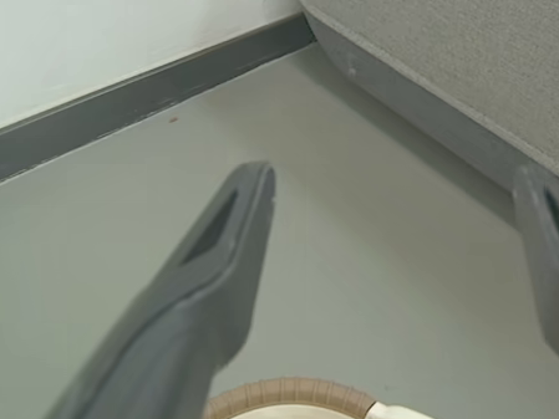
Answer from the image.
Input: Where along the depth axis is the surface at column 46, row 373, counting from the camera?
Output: Roughly 45.1 cm.
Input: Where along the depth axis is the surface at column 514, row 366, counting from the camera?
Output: Roughly 45.3 cm.
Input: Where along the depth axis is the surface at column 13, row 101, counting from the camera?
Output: Roughly 52.8 cm.
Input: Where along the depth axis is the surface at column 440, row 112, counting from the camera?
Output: Roughly 50.0 cm.
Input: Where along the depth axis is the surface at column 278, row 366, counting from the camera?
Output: Roughly 45.4 cm.
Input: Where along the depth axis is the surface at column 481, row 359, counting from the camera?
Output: Roughly 45.6 cm.
